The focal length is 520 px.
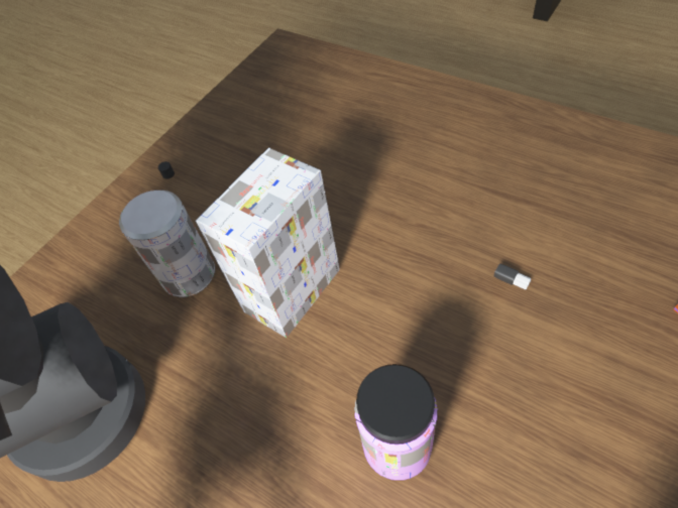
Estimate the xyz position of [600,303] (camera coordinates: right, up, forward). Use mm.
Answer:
(282, -54, 558)

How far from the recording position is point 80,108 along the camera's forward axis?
1933 millimetres

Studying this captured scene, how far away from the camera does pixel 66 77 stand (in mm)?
2059

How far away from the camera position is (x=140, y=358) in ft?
1.902

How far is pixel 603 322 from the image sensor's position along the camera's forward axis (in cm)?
54.5

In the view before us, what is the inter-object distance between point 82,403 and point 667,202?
2.195ft

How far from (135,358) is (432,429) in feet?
1.146

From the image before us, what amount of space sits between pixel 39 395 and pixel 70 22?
93.61 inches

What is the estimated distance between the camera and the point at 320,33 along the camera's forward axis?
204.9cm

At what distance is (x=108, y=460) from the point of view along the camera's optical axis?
1.667ft

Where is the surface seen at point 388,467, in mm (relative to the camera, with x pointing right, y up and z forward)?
(42, -180, 438)

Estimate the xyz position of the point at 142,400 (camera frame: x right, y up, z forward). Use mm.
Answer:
(-202, -151, 539)

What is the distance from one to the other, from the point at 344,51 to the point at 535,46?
4.194 ft

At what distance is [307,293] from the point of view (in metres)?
0.571

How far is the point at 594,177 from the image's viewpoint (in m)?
0.658

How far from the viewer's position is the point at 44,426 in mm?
444
